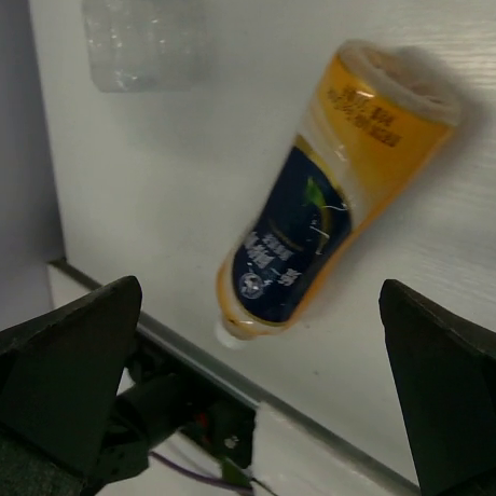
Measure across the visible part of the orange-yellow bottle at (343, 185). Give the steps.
True span ≈ 17.3 cm
Edge pixels: (262, 334), (409, 64)
Span in pixels = √((409 - 262)² + (334 - 64)²) = 307 px
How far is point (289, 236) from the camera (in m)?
0.22
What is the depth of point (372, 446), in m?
0.30
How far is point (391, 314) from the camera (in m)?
0.13
